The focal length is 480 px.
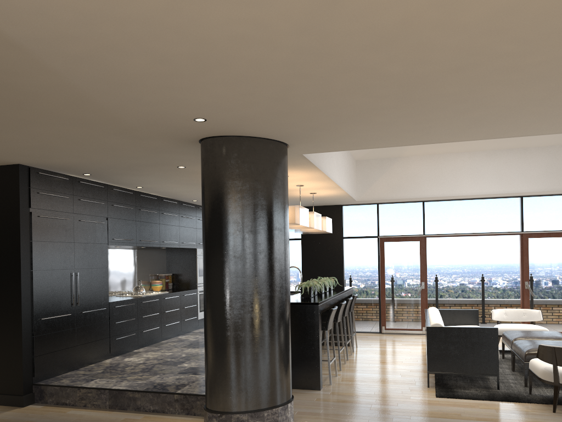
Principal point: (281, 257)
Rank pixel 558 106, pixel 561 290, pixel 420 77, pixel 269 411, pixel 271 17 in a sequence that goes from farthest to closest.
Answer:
pixel 561 290 > pixel 269 411 > pixel 558 106 > pixel 420 77 > pixel 271 17

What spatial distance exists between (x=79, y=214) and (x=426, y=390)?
195 inches

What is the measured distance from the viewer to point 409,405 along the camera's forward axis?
522 centimetres

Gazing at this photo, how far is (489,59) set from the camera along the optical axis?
2800 millimetres

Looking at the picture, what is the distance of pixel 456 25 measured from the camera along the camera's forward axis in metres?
2.38

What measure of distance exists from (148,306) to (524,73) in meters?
6.45

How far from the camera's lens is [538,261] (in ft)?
30.6

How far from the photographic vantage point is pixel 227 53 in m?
2.65

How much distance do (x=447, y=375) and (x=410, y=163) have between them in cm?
456

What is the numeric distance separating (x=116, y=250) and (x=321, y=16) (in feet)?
22.4

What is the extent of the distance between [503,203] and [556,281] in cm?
178

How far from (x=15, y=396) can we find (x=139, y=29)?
15.4 feet

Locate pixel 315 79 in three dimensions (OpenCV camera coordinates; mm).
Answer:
(220, -1123, 3059)

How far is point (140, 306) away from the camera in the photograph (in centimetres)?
773

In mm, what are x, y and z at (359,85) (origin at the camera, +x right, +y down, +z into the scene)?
(515, -1128, 3191)

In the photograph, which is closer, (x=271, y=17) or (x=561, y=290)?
(x=271, y=17)

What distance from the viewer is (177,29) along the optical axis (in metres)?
2.37

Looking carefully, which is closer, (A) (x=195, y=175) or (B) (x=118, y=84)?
(B) (x=118, y=84)

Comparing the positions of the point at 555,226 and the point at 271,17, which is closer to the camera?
the point at 271,17

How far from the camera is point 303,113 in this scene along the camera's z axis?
12.4ft

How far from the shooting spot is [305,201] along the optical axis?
379 inches

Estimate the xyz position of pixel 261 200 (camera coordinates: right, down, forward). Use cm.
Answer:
(-18, -53, 450)

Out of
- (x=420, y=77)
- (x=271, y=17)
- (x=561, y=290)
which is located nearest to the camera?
(x=271, y=17)
